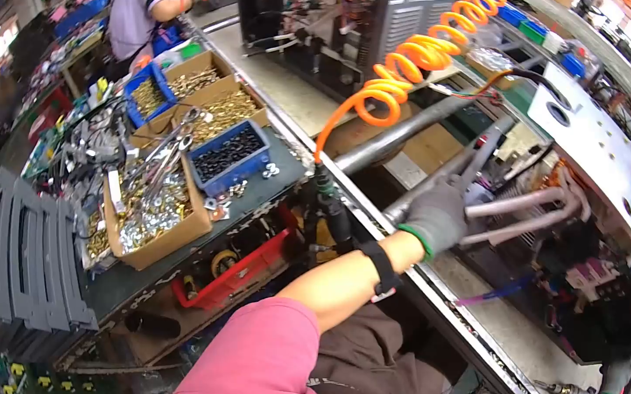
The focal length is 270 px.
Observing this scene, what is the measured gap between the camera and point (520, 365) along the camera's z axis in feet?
1.017

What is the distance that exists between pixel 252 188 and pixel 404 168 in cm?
53.3

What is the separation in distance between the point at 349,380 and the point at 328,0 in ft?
2.503

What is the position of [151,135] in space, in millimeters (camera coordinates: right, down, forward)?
(-356, -134, 491)

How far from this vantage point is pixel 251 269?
2.495ft

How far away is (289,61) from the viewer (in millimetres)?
702

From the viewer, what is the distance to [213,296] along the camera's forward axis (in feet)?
2.336

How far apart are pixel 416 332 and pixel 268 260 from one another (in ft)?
1.547

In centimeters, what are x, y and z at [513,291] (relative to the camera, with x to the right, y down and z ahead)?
(36.1, 17.4, 37.5)

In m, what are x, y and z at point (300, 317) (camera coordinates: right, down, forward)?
(-0.018, 0.124, 0.259)

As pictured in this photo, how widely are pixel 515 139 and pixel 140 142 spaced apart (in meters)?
0.937

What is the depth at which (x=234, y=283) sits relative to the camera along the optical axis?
29.47 inches

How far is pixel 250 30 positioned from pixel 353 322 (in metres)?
0.841

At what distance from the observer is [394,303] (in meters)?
0.477

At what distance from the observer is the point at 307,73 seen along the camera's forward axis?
0.660m

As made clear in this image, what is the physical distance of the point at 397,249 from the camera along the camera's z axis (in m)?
0.311

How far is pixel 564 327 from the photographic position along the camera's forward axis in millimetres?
451
